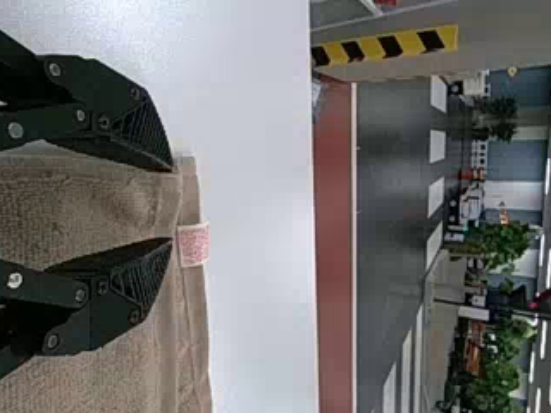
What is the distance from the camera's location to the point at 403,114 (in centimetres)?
425.2

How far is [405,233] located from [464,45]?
3.319 m

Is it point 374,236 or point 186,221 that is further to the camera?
point 374,236

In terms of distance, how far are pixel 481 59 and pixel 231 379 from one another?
84.94 inches

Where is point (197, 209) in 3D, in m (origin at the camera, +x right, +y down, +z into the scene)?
(-0.050, 0.002, 0.247)

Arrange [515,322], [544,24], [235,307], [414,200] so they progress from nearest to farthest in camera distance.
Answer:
[235,307] < [544,24] < [414,200] < [515,322]

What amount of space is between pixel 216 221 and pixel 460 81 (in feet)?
28.713

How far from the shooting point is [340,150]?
263.7 centimetres

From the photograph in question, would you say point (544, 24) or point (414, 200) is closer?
point (544, 24)

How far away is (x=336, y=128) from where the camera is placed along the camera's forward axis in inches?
100.55

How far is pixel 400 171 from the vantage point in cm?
424.0

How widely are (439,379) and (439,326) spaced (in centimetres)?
140.6

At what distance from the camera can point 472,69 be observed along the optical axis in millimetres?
2163

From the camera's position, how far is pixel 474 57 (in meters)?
1.837

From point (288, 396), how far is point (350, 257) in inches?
104.11

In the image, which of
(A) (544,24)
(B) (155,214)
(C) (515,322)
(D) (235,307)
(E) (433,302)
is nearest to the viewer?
(B) (155,214)

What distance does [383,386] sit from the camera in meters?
4.054

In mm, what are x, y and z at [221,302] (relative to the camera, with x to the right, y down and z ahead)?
(-41, 74, 292)

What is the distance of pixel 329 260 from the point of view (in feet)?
8.539

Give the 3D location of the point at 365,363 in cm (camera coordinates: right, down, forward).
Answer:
(86.1, 149.9, 348.8)

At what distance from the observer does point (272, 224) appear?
0.347 m

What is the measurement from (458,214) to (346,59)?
307.17 inches

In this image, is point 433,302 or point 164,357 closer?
point 164,357
